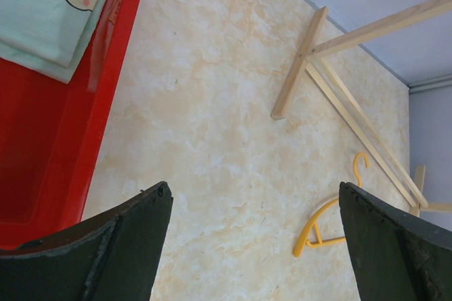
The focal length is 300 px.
Measured against the claw, the red tray at column 34, row 120 lies left.
Projected onto the approach axis, the distance from the fingertips to the red tray at column 34, row 120 comes to 10.4 cm.
